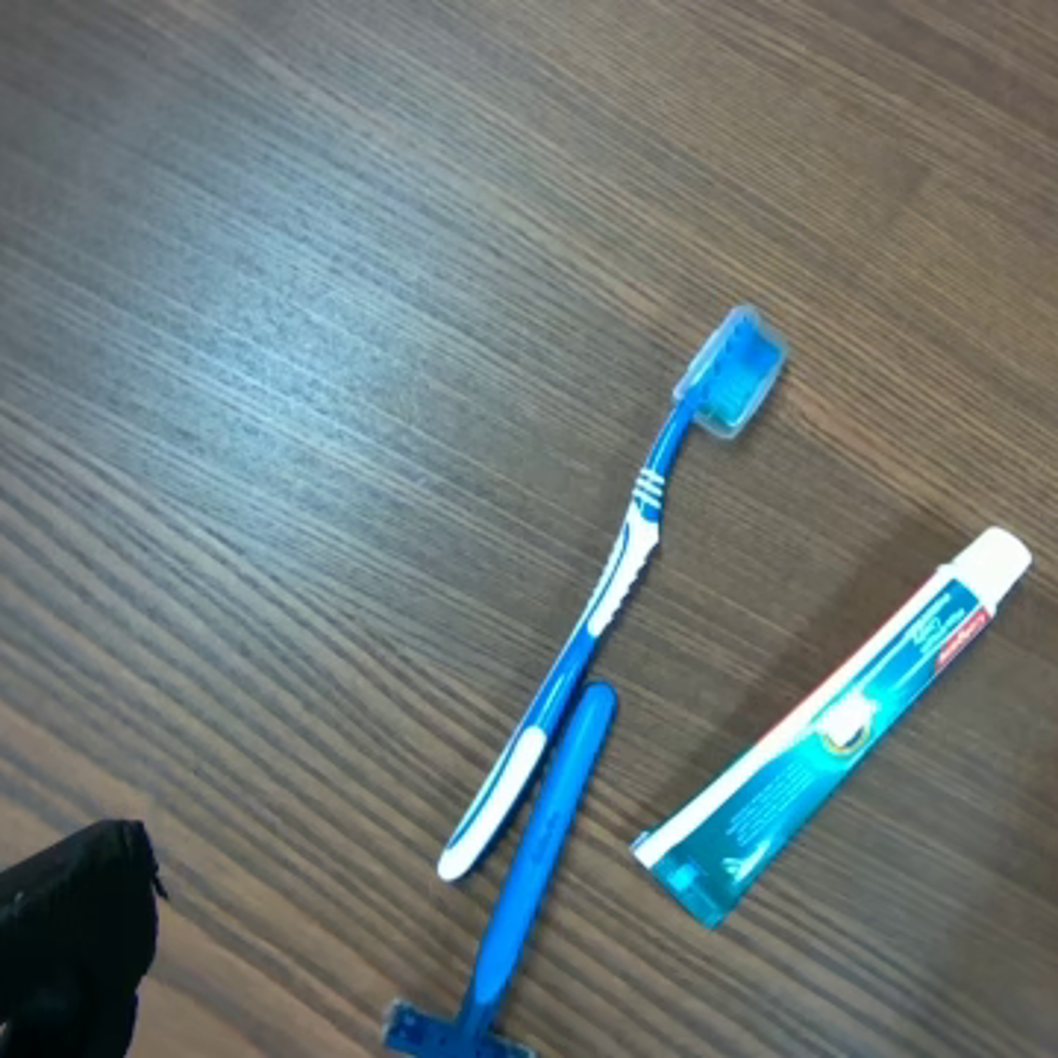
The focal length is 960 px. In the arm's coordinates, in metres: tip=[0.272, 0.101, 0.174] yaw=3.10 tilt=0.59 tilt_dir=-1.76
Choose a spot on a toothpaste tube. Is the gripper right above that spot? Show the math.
Toothpaste tube: at (712, 847)
Where the gripper would land: (552, 728)
Gap right in the image ≈ 0.046 m
Gap up in the image ≈ -0.033 m
Image right, in the arm's axes = (cos(yaw), sin(yaw)) = (cos(3.10), sin(3.10)) = (-0.999, 0.042)
Image up, in the arm's axes = (-sin(yaw), cos(yaw)) = (-0.042, -0.999)
Move = gap right × image right + gap up × image up = 0.046 × (-0.999, 0.042) + (-0.033) × (-0.042, -0.999) = (-0.045, 0.035) m
Goal = tip + move = (0.272, 0.101) + (-0.045, 0.035) = (0.227, 0.136) m
Distance to move = √((-0.045)² + 0.035²) = 0.057 m
Lined up (within 0.02 m)? 0.057 ≥ 0.02, so no
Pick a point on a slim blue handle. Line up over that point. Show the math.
Slim blue handle: at (574, 753)
Where the gripper would land: (552, 728)
Gap right in the image ≈ 0.006 m
Gap up in the image ≈ -0.007 m
Image right, in the arm's axes = (cos(yaw), sin(yaw)) = (cos(3.10), sin(3.10)) = (-0.999, 0.042)
Image up, in the arm's axes = (-sin(yaw), cos(yaw)) = (-0.042, -0.999)
Move = gap right × image right + gap up × image up = 0.006 × (-0.999, 0.042) + (-0.007) × (-0.042, -0.999) = (-0.006, 0.007) m
Goal = tip + move = (0.272, 0.101) + (-0.006, 0.007) = (0.266, 0.108) m
Distance to move = √((-0.006)² + 0.007²) = 0.009 m
Lined up to begin with (within 0.02 m)? 0.009 < 0.02, so yes
